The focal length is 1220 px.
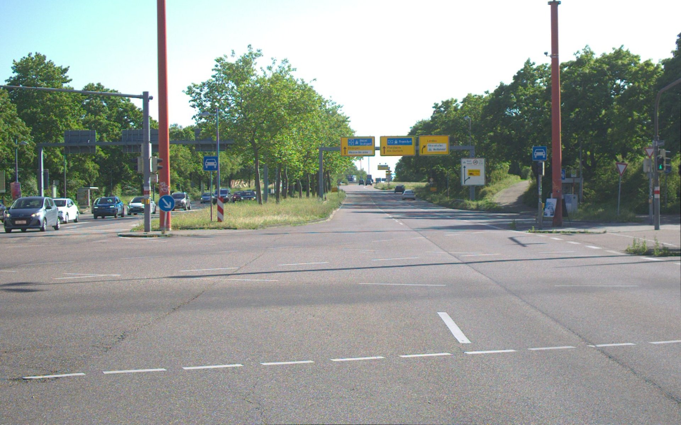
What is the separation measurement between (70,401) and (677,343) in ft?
21.5

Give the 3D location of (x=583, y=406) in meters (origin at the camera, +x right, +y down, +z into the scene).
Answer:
(1.83, 1.47, 9.07)

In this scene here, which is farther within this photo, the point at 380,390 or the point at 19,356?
the point at 19,356

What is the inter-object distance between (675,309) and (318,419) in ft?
30.1

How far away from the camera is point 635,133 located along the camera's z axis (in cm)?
7482

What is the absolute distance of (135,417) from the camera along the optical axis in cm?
842

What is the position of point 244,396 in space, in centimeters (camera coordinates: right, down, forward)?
(-73, 145, 937)

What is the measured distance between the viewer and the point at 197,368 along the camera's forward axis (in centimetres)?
1091

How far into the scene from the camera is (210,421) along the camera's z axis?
8291mm

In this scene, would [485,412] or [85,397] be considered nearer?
[485,412]

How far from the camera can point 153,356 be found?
38.2 feet

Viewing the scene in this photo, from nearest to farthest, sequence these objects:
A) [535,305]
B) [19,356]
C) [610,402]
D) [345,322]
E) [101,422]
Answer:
[101,422] → [610,402] → [19,356] → [345,322] → [535,305]

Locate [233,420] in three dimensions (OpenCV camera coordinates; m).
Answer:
(-0.72, 1.46, 8.39)

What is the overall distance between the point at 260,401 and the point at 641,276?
14.1 m

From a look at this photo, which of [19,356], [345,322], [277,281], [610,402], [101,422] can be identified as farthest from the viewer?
[277,281]

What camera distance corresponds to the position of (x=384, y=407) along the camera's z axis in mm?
8969

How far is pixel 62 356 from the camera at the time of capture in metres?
11.7

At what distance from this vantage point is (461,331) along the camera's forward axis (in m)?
13.7

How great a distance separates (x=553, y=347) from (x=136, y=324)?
4856 mm

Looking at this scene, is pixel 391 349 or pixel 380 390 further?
pixel 391 349

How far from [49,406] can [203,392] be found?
1.23 metres

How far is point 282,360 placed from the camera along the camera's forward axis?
11.5 meters

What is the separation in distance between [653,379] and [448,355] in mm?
2153
